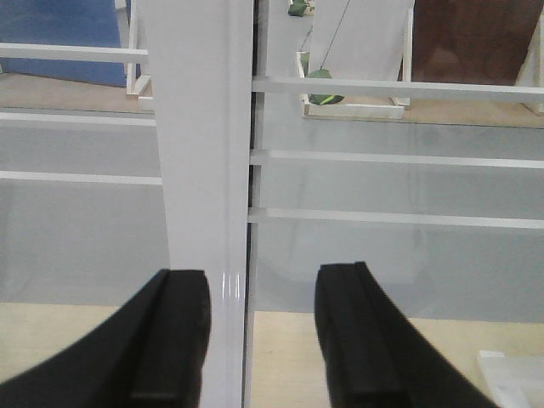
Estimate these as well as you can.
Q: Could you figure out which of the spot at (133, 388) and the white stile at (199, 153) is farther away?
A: The white stile at (199, 153)
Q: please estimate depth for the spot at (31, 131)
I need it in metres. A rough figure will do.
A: 0.42 meters
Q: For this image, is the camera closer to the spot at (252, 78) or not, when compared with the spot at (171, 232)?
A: Yes
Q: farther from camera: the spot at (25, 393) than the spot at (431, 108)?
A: No
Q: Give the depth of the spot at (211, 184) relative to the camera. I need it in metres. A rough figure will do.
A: 0.40 meters
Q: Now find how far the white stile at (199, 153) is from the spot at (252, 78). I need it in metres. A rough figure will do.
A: 0.09 meters
